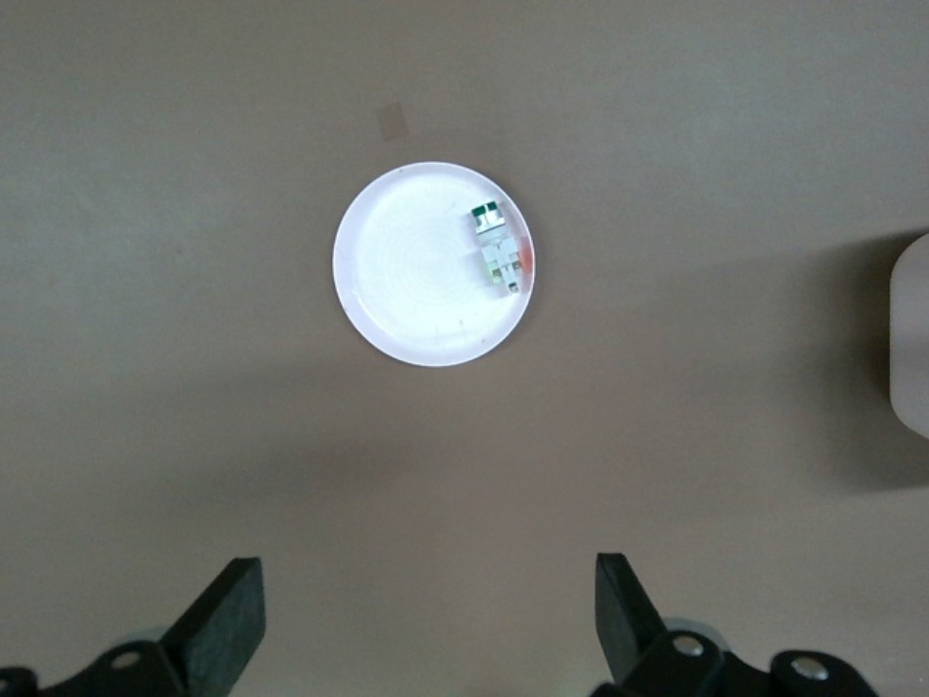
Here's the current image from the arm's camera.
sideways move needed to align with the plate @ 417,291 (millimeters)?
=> Left 39 mm
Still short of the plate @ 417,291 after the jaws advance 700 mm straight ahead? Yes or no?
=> No
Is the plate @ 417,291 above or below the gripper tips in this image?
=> Above
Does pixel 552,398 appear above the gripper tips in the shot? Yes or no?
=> Yes
